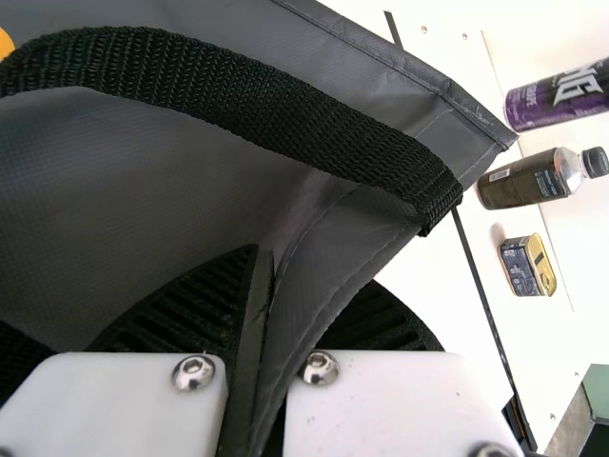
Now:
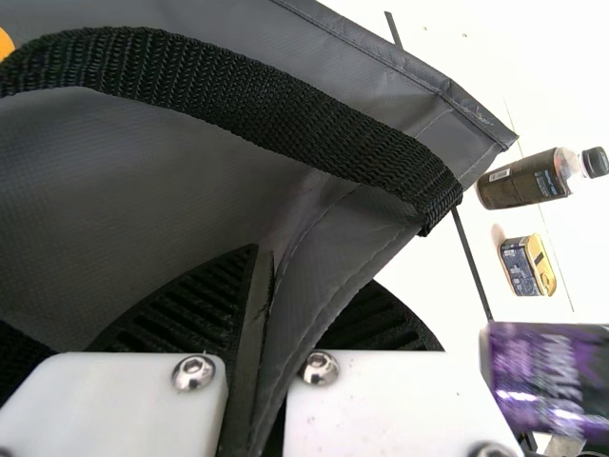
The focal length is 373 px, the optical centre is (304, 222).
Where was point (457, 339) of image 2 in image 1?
[456, 339]
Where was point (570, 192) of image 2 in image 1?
[570, 192]
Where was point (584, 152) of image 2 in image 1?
[584, 152]
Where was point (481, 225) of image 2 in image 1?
[481, 225]
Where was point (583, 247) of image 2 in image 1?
[584, 247]
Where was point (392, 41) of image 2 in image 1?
[392, 41]
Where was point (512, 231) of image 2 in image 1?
[512, 231]
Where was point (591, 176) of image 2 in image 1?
[591, 176]
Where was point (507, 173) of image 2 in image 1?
[507, 173]
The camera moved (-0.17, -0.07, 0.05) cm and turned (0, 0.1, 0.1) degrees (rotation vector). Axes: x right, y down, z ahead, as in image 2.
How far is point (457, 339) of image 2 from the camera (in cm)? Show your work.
Same point in image 1: (456, 339)
Lens distortion: small
Without the rotation = (456, 339) rotated by (0, -0.1, -0.1) degrees = (455, 339)
Shift in x = 455 - 457 = -2 px, too small to triangulate
Depth ~ 48.0 cm
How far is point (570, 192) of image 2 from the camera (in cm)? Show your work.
Same point in image 1: (570, 192)
Lens distortion: small
Without the rotation = (570, 192) rotated by (0, -0.1, -0.1) degrees = (569, 192)
Shift in x = 569 - 570 = -1 px, too small to triangulate
Depth ~ 49.8 cm
